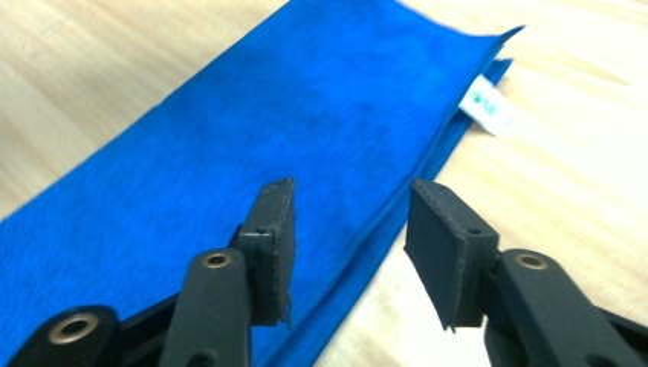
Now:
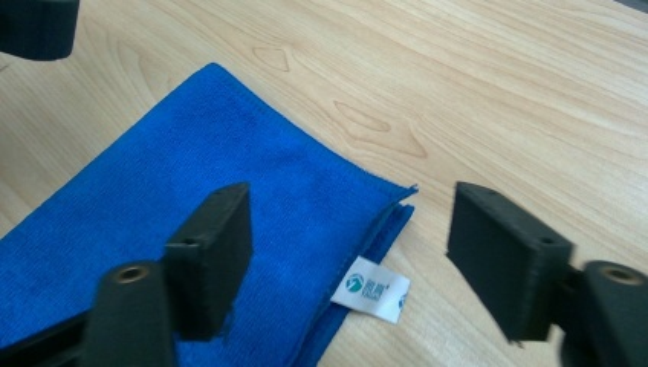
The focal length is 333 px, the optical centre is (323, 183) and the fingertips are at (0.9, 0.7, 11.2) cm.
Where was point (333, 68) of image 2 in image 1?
out of view
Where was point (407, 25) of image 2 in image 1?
out of view
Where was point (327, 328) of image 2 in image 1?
[453, 135]
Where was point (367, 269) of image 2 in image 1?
[485, 89]
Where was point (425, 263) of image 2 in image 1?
[523, 102]
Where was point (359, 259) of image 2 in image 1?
[480, 77]
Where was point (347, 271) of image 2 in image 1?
[471, 87]
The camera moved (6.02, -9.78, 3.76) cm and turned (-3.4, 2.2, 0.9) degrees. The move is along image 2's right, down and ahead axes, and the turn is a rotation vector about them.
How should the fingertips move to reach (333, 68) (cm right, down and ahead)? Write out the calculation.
Same point in image 1: out of view, so can't triangulate
Depth by eye ≈ 20.8 cm
Right of the camera = (x - centre x) × depth / focal length = (333 - 323) × 20.8 / 333 = 0.6 cm
Down from the camera = (y - centre y) × depth / focal length = (68 - 183) × 20.8 / 333 = -7.2 cm
Offset = (right, down, depth) - fingertips = (0.6, -7.2, 20.8) - (0.9, 0.7, 11.2) = (-0.3, -7.9, 9.6) cm
If I closed now, would that point be between the fingertips? no
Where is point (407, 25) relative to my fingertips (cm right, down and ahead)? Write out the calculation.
Same point in image 1: out of view, so can't triangulate
Depth by eye ≈ 22.3 cm
Right of the camera = (x - centre x) × depth / focal length = (407 - 323) × 22.3 / 333 = 5.6 cm
Down from the camera = (y - centre y) × depth / focal length = (25 - 183) × 22.3 / 333 = -10.6 cm
Offset = (right, down, depth) - fingertips = (5.6, -10.6, 22.3) - (0.9, 0.7, 11.2) = (4.7, -11.3, 11.1) cm
If I closed now, would that point be between the fingertips? no
